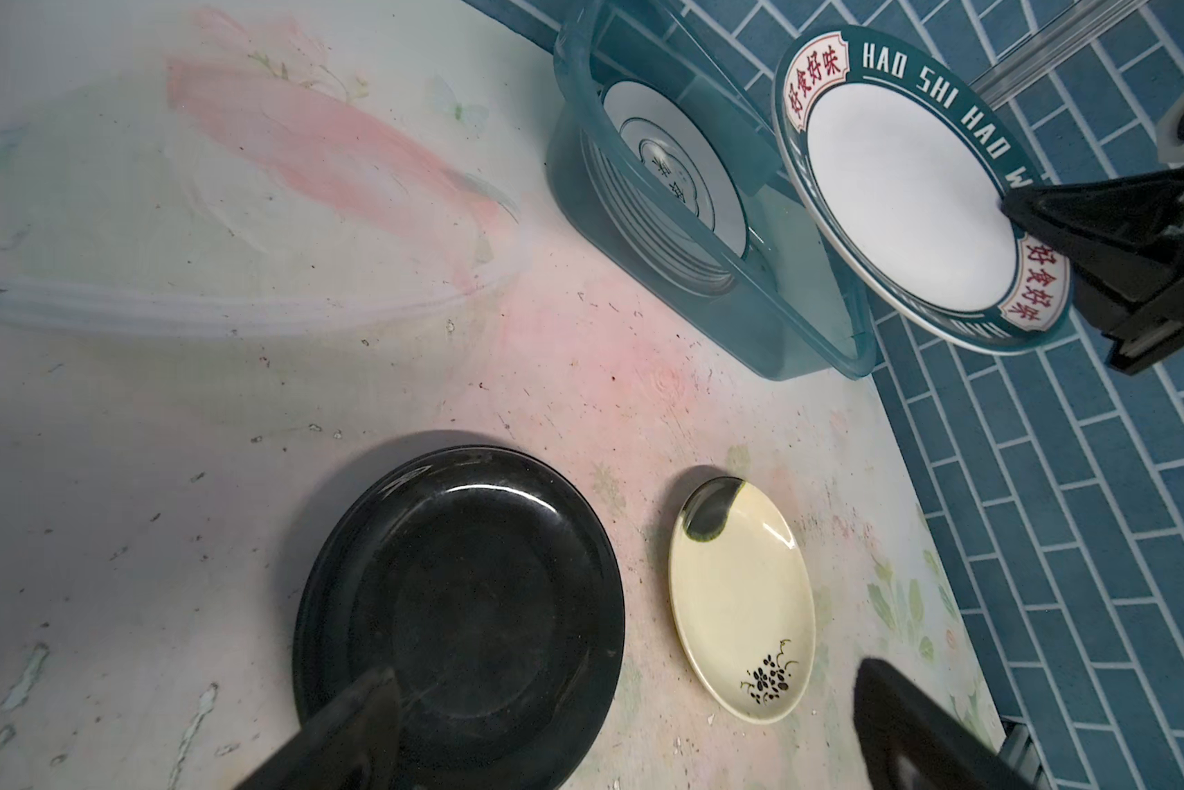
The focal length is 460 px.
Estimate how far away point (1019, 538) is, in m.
0.601
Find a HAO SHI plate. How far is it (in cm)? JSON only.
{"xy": [903, 156], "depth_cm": 24.7}
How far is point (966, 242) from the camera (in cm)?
24.1
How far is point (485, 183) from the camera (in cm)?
32.3
